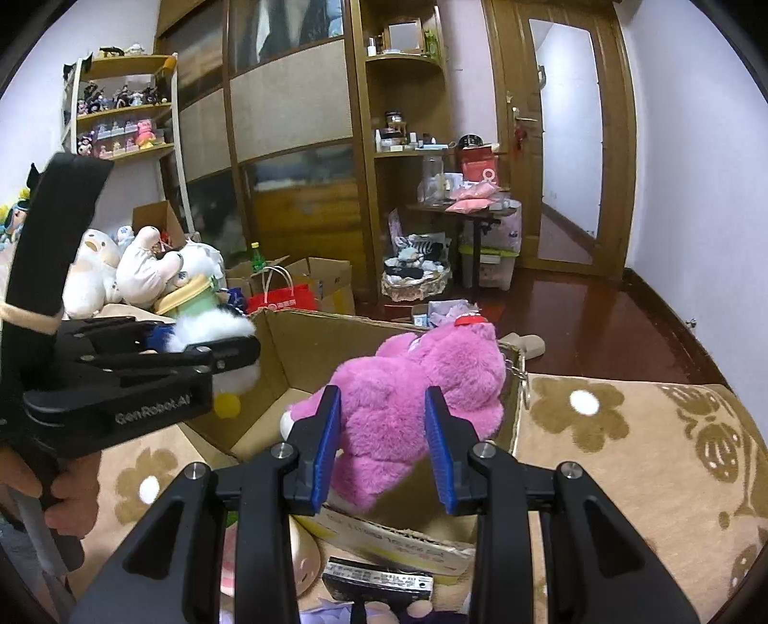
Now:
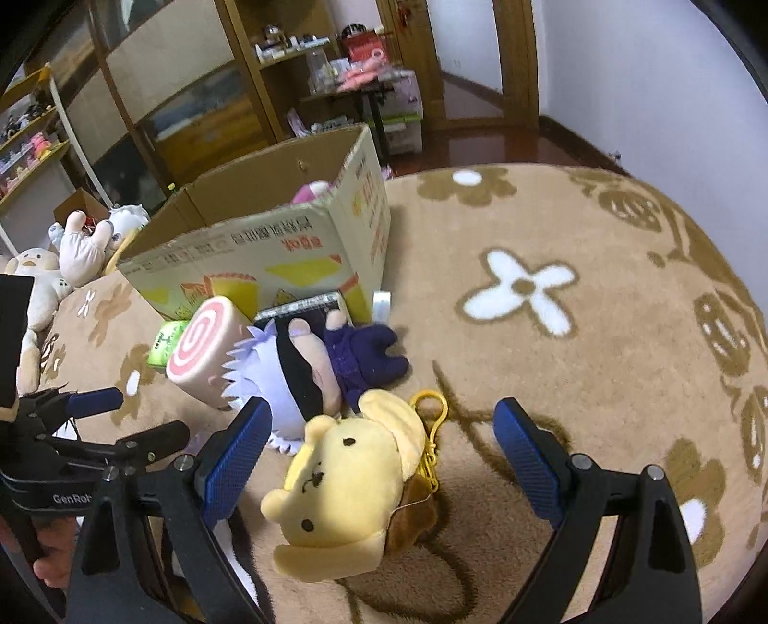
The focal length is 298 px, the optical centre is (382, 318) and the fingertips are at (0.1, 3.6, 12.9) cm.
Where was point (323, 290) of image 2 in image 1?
[415, 570]
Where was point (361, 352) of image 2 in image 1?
out of view
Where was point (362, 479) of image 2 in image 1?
out of view
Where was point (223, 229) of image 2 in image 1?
[325, 512]
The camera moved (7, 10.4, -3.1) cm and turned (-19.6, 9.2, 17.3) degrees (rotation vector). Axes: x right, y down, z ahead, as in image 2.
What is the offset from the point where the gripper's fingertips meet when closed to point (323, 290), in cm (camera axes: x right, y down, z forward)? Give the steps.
Same point in image 1: (415, 570)
Lens distortion: too large to triangulate
Estimated depth ≈ 19.9 cm
Right of the camera = (x − centre x) × depth ÷ focal length = (323 − 382) × 19.9 ÷ 298 = -3.9 cm
Down from the camera = (y − centre y) × depth ÷ focal length = (290 − 318) × 19.9 ÷ 298 = -1.9 cm
Offset = (right, down, depth) − fingertips = (-3.9, -1.9, 19.9) − (0.1, 3.6, 12.9) = (-4.0, -5.5, 7.0) cm
Between the fingers? no
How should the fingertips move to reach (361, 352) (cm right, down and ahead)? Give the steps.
Same point in image 1: out of view, so can't triangulate
Estimated depth ≈ 17.8 cm
Right of the camera = (x − centre x) × depth ÷ focal length = (361 − 382) × 17.8 ÷ 298 = -1.3 cm
Down from the camera = (y − centre y) × depth ÷ focal length = (352 − 318) × 17.8 ÷ 298 = 2.0 cm
Offset = (right, down, depth) − fingertips = (-1.3, 2.0, 17.8) − (0.1, 3.6, 12.9) = (-1.4, -1.6, 4.9) cm
Between the fingers? no
